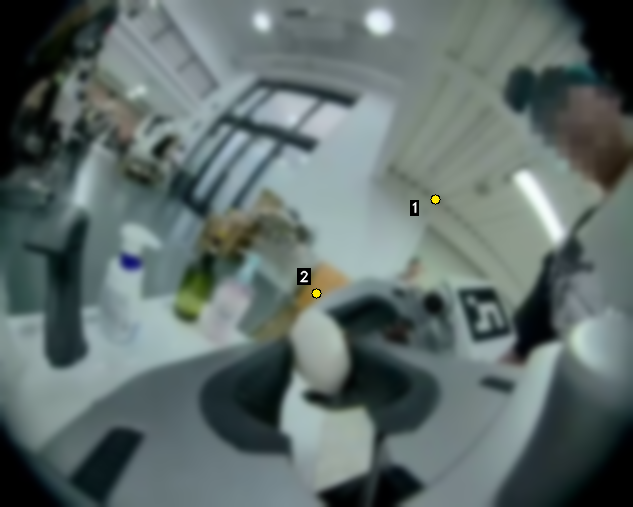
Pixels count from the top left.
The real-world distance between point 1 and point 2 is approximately 2.4 m.
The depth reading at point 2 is 2.2 m.
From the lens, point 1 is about 2.1 m away.
